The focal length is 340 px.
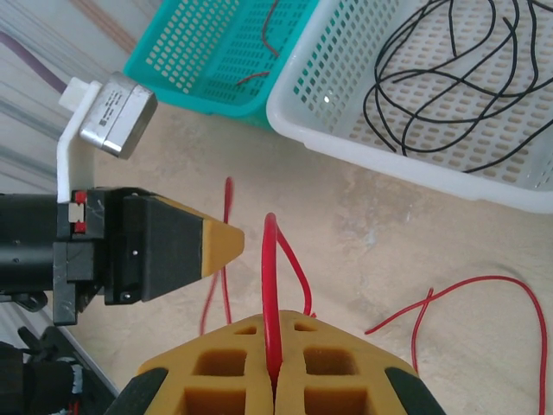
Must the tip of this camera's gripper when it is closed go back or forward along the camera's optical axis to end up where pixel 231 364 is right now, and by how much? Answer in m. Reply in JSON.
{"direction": "back", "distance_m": 0.021}

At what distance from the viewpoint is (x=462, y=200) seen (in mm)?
323

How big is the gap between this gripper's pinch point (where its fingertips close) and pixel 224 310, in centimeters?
32.3

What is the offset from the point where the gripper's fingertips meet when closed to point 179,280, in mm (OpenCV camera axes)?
(-55, 9, 101)

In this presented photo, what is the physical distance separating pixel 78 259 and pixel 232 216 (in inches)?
11.05

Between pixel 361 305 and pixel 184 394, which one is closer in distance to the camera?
pixel 184 394

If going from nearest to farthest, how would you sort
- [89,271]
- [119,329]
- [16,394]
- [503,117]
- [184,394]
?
[184,394], [89,271], [503,117], [16,394], [119,329]

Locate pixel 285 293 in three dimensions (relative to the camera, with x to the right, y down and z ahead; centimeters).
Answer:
(1.2, 9.6, 37.2)

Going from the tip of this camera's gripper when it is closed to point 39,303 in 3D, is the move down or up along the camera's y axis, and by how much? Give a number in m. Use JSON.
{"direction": "down", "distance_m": 0.022}

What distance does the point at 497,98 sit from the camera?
33.0 cm

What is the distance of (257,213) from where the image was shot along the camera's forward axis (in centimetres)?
42.3

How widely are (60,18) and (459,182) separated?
679mm

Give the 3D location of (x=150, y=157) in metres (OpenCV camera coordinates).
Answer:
(-0.201, -0.077, 0.551)

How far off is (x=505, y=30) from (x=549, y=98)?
0.093 meters

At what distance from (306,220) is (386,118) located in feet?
0.476

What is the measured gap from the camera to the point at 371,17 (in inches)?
15.17

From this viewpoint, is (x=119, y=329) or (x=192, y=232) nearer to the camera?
(x=192, y=232)

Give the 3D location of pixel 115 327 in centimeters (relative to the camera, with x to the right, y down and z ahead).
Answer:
(-21.9, 16.8, 46.6)

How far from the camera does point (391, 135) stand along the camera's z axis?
0.363m

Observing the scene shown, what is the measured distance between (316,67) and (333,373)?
33.1 centimetres

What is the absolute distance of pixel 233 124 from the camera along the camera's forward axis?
1.615ft

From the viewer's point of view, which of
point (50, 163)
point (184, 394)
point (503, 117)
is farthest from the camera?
point (50, 163)

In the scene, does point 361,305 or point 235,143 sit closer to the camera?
point 361,305

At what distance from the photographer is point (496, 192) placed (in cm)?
21.7

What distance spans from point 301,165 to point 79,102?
0.274 meters

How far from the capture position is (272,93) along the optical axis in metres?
0.330

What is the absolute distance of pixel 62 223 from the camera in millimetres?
166
